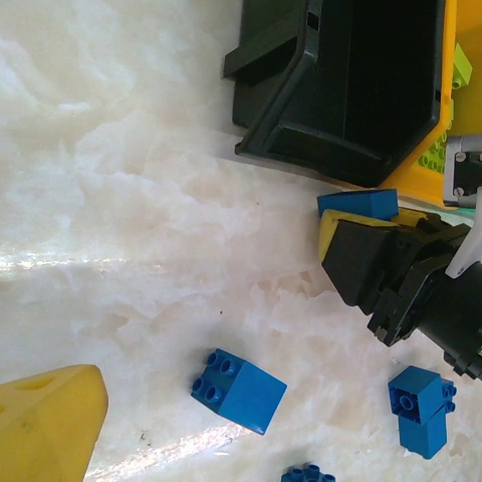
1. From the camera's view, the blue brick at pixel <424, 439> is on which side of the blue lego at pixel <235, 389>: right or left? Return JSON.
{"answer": "right"}
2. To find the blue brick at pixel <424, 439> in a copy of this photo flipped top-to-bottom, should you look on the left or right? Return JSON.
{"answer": "right"}
